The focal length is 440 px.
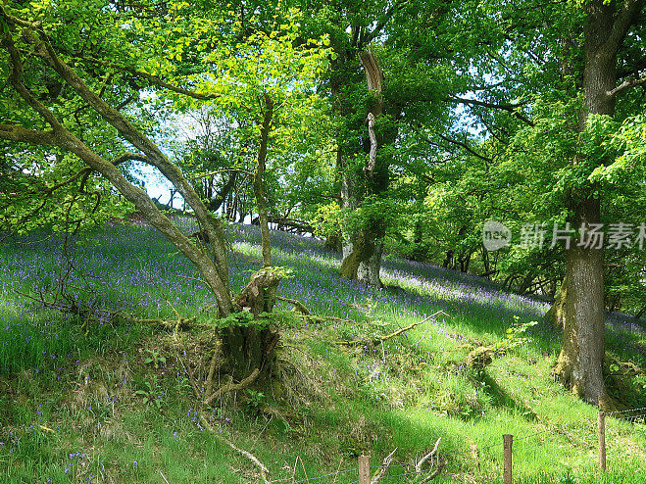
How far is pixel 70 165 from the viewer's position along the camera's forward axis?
649 cm

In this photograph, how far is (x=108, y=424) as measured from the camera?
4982 millimetres

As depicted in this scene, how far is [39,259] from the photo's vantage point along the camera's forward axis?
9.06m

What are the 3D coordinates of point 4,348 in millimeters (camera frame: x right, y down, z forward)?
(-3894, 1299, 5209)

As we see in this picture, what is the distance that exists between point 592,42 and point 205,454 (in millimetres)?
11361

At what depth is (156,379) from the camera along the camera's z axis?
230 inches

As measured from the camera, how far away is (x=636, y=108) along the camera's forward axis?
10.9m

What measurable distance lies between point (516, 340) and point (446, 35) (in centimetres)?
760

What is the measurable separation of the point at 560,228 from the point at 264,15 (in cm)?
1000

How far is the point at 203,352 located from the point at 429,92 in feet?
31.1

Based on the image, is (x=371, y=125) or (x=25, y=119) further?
(x=371, y=125)

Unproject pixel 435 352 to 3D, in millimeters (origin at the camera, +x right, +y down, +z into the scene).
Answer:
(2332, 2286, 9171)

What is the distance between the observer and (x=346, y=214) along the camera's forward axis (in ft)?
38.3

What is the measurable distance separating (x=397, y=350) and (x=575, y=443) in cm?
343

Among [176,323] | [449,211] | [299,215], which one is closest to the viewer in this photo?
[176,323]

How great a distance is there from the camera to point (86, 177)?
6254 millimetres

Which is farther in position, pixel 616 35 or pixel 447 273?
pixel 447 273

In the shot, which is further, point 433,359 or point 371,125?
point 371,125

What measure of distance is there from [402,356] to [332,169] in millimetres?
6780

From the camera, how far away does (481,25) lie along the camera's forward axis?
34.3ft

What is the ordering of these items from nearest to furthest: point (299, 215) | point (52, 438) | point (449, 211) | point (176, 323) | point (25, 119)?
point (52, 438) < point (25, 119) < point (176, 323) < point (449, 211) < point (299, 215)

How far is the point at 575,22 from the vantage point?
10.3 m

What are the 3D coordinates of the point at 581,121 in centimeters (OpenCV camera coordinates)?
(576, -268, 989)
